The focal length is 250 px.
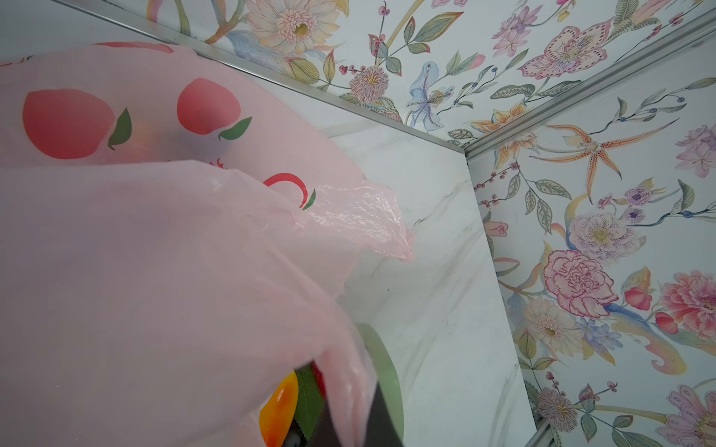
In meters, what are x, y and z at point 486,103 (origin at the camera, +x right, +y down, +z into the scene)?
(0.349, -0.281, 0.661)

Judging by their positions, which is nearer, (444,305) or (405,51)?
(405,51)

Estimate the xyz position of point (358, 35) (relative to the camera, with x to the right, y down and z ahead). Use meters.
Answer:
(0.007, -0.297, 0.437)

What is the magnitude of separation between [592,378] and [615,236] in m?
0.32

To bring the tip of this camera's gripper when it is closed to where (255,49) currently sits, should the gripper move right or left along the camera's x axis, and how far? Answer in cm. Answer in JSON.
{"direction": "left", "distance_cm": 16.5}

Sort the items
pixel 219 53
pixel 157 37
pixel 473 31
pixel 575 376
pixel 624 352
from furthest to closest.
pixel 575 376 > pixel 624 352 > pixel 473 31 > pixel 219 53 > pixel 157 37

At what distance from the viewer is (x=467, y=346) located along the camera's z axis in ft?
1.78

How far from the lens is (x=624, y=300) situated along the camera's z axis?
560 mm

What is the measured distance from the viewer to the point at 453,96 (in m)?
0.63

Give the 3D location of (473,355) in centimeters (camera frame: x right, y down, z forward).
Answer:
(26.0, 28.2, 54.6)

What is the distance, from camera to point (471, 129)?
0.76 meters

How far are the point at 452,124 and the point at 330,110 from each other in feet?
1.34

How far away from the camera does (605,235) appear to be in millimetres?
590

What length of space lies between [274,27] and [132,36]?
187 mm

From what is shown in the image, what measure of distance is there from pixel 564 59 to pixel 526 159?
249 millimetres

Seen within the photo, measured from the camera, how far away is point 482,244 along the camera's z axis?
27.63 inches

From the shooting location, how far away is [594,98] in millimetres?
616

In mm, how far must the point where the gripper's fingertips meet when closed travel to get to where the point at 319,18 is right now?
466

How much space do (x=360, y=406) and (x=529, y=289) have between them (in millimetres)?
817

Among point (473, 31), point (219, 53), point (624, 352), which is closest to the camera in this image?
point (219, 53)

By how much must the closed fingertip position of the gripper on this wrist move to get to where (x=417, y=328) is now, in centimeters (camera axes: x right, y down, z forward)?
(11.8, 14.4, 37.6)

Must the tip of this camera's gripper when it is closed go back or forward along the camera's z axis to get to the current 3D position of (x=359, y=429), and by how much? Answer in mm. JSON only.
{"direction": "back", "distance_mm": 30}

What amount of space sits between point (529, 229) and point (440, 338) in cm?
43.2

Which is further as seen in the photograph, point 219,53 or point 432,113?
point 432,113

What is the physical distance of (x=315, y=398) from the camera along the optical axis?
26.5cm

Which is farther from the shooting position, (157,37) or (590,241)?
(590,241)

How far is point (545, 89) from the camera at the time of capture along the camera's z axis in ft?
2.06
